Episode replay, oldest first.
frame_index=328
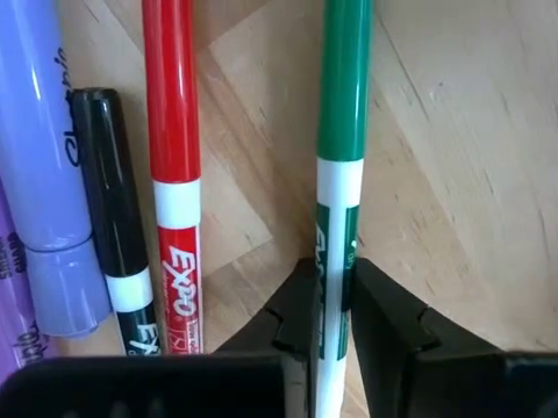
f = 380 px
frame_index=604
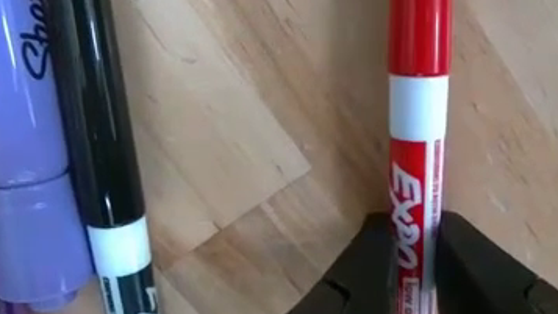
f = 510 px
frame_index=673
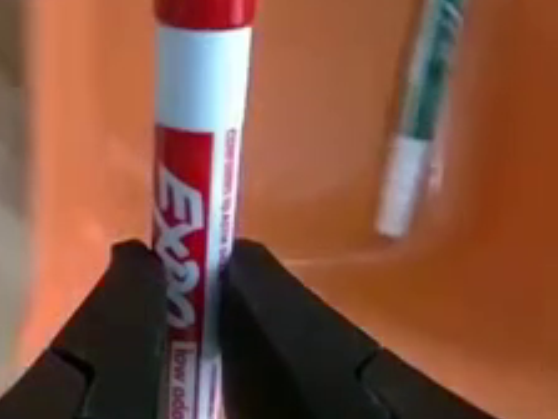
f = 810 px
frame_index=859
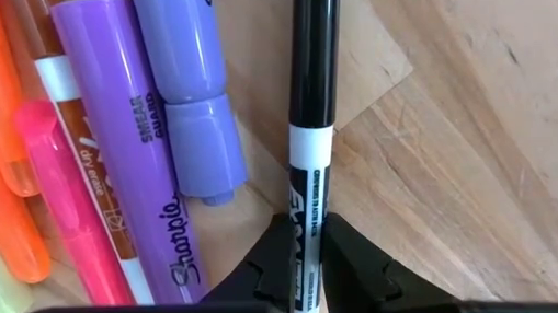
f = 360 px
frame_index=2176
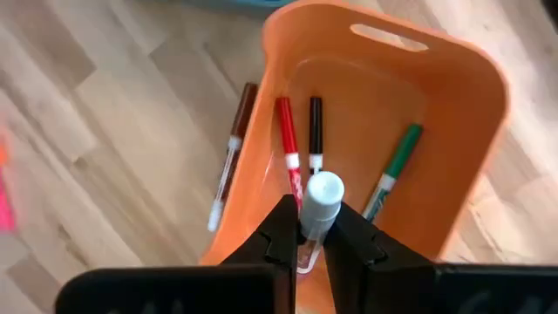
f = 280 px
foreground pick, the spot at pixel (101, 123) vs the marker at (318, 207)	the marker at (318, 207)
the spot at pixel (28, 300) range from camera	0.29 m
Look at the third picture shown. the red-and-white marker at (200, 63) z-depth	0.08 m
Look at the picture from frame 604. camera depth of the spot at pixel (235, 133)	0.10 m
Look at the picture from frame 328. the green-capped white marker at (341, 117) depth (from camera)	0.08 m
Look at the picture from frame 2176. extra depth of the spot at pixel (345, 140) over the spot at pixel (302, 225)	0.15 m
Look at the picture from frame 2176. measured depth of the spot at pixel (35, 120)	0.26 m
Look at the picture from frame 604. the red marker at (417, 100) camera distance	0.08 m
